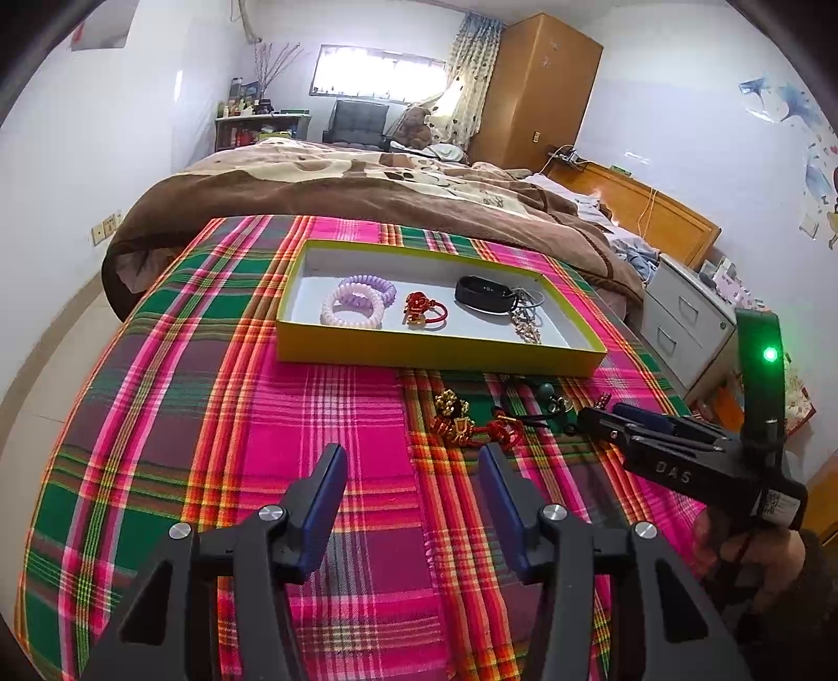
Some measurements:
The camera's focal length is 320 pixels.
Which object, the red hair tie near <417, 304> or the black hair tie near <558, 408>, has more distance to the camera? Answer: the red hair tie
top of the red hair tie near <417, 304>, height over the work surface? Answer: approx. 1.7 centimetres
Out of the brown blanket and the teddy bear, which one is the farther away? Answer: the teddy bear
